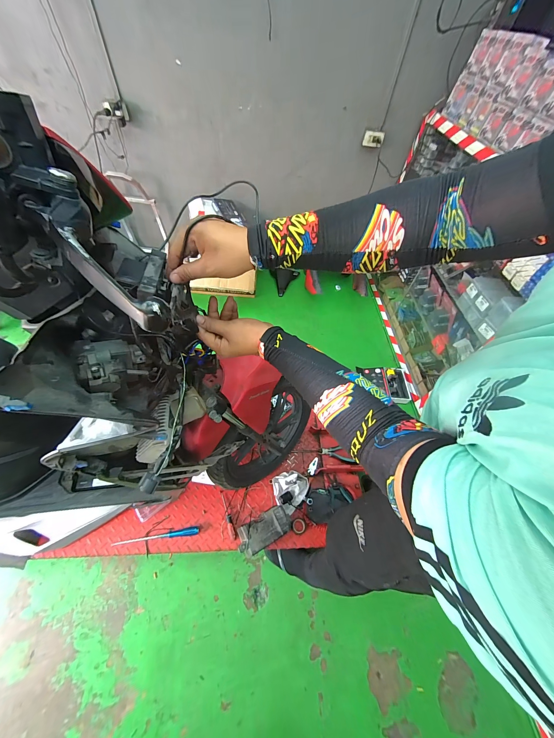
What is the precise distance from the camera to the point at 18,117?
171 millimetres

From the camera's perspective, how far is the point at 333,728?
843 mm

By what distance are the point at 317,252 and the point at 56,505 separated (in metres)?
0.931

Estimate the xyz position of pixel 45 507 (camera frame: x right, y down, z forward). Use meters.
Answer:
(-0.640, 0.384, 0.698)

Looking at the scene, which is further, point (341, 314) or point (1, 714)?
point (341, 314)

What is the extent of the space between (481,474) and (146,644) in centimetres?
130.5

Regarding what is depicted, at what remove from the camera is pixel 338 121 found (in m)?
1.537

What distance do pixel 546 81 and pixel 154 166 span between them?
6.223ft

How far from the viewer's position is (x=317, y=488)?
1.053 metres

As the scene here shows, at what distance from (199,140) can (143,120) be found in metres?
0.315

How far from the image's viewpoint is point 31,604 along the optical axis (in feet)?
3.017

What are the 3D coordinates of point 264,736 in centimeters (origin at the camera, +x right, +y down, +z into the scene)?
(-4.0, 118.4, 81.4)

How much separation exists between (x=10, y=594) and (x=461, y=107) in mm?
2825

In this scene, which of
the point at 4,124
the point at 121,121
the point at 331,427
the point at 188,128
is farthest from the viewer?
the point at 188,128

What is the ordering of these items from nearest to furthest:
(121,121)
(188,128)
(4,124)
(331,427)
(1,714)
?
(4,124)
(331,427)
(1,714)
(121,121)
(188,128)

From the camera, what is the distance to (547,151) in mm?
224

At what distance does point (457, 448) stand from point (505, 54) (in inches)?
68.12

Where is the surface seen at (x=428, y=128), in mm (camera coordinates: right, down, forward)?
(870, -1388, 1454)

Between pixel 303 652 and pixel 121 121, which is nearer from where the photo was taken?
pixel 303 652

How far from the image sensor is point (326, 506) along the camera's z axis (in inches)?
39.81

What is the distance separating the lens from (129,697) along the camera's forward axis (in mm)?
835

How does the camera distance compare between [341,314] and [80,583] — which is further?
[341,314]

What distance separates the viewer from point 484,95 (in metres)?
1.105
